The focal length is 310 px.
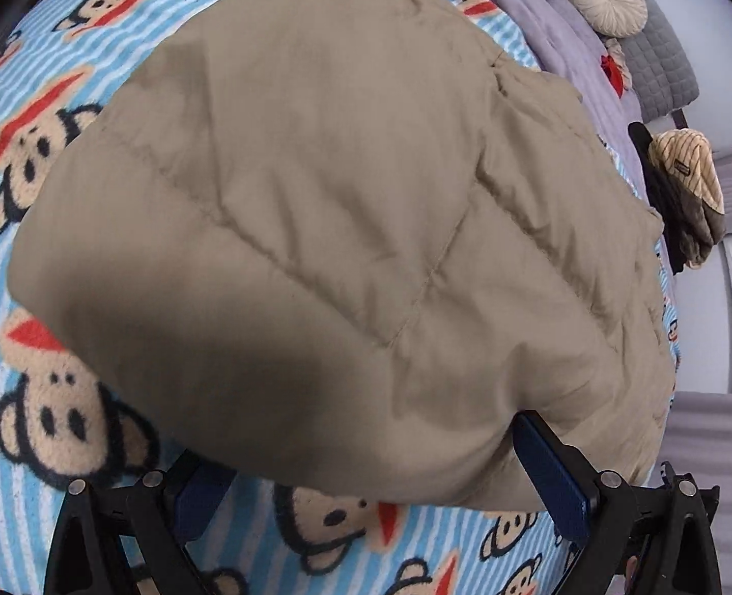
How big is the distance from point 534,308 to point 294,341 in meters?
0.07

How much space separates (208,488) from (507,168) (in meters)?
0.14

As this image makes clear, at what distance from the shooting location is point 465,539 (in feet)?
0.50

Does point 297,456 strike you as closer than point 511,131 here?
Yes

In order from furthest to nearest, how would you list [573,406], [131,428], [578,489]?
[573,406], [131,428], [578,489]

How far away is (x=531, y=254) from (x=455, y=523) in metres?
0.16

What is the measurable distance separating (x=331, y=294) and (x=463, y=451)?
0.06m

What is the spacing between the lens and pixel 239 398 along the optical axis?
0.214 ft

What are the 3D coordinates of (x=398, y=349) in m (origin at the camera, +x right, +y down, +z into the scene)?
(0.008, 0.013, 0.077)

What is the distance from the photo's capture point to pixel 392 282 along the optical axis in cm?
7.5

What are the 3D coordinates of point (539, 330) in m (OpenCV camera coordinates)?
(0.055, 0.010, 0.088)

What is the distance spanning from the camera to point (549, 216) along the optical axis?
9.1cm

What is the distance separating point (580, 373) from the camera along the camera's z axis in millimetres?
98

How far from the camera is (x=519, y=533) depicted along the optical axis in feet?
0.59

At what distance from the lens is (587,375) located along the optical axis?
0.331ft

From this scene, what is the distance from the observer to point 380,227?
7.2 cm

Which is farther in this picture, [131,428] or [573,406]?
[573,406]

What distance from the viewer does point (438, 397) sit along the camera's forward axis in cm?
8.1

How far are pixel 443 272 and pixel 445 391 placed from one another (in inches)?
1.27

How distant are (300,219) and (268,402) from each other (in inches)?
1.66

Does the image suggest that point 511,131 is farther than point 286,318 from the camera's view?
Yes

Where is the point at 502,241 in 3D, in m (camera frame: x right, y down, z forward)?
(0.040, -0.017, 0.085)

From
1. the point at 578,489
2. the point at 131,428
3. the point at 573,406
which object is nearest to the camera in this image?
the point at 578,489
